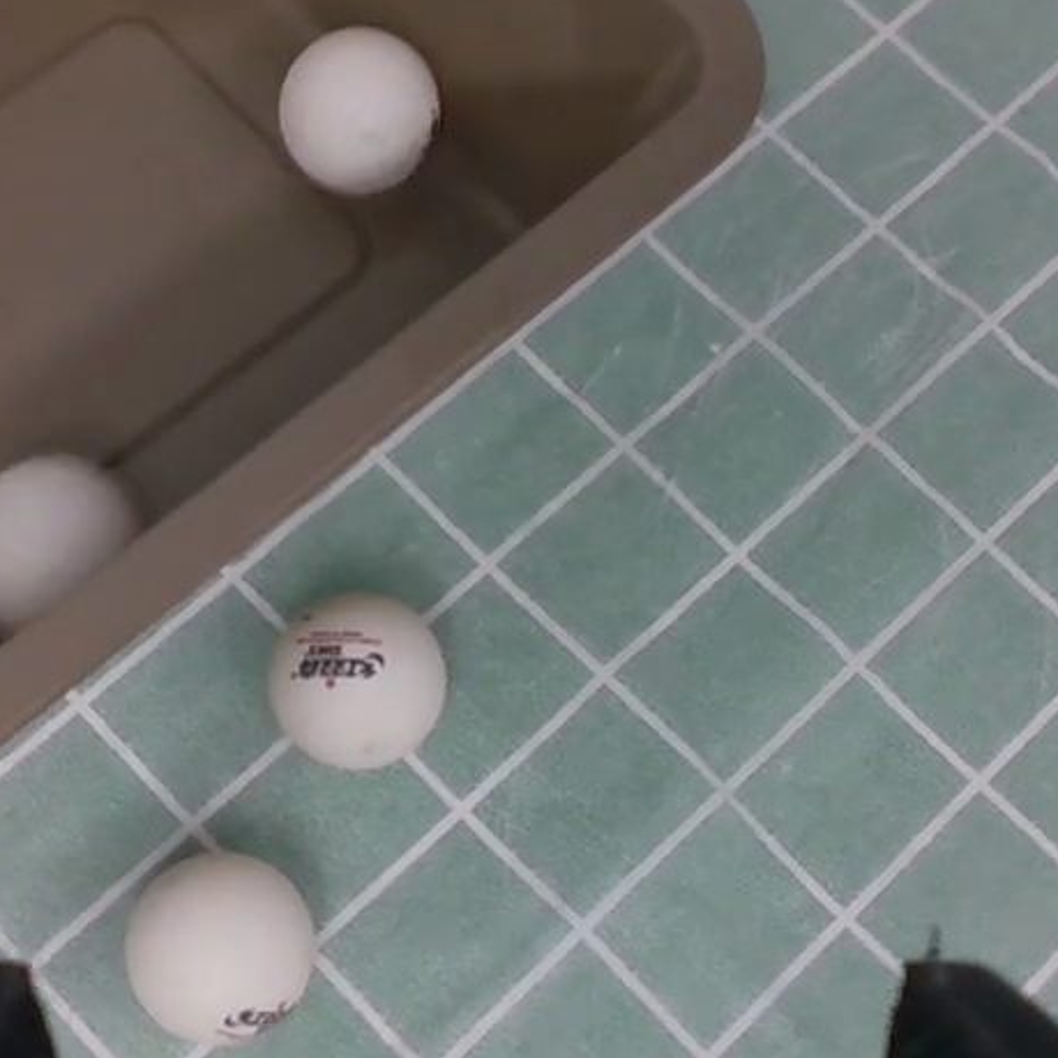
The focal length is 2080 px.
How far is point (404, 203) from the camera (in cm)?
54.3
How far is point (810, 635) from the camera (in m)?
0.502
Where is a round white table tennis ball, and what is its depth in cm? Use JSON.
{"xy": [220, 939], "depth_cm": 42.7}
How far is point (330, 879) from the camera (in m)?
0.472
